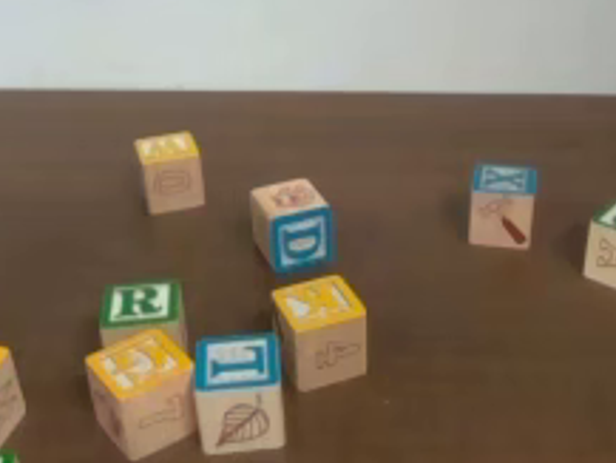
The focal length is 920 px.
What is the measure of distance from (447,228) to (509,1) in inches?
7.59

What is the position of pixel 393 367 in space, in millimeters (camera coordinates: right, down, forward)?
(36, 56, 379)

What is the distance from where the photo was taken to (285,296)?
37.2cm

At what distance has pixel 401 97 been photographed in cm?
61.5

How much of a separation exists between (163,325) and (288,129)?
0.24 m

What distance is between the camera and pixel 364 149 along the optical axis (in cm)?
55.0

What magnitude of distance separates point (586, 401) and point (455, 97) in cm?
30.0

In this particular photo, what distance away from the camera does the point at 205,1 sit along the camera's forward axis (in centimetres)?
60.3

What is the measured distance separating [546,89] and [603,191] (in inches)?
5.42

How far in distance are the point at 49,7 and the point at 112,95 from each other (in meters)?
0.07

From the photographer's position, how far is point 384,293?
1.388 feet

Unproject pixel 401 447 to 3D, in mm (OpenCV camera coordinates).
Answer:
(35, 79, 341)

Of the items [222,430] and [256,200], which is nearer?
[222,430]

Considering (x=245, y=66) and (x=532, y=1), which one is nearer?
(x=532, y=1)

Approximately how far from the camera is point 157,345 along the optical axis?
0.35 meters

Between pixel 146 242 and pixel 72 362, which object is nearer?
pixel 72 362

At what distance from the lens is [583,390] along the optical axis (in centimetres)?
36.1

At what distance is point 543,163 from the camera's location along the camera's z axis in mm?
526

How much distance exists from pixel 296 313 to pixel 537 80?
12.64 inches

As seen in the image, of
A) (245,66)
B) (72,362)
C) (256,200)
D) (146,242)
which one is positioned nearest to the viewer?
(72,362)

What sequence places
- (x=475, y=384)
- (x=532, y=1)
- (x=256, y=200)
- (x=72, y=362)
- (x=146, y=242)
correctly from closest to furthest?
(x=475, y=384) < (x=72, y=362) < (x=256, y=200) < (x=146, y=242) < (x=532, y=1)

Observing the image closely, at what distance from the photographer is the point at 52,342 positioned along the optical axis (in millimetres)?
407

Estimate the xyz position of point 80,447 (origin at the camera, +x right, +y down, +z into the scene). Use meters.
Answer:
(-0.083, 0.080, 0.351)
